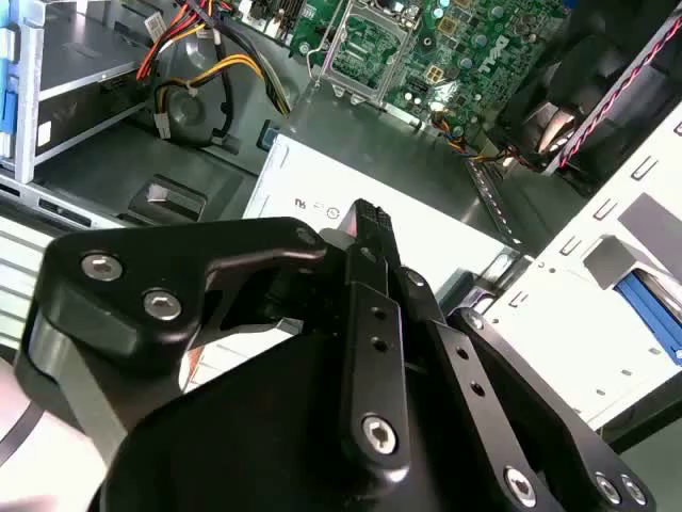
Point (452, 338) or point (443, 216): which one is nearer the camera?
point (452, 338)

Estimate depth: point (320, 276).
0.115 metres

Depth reading at point (224, 257)?
0.091 metres

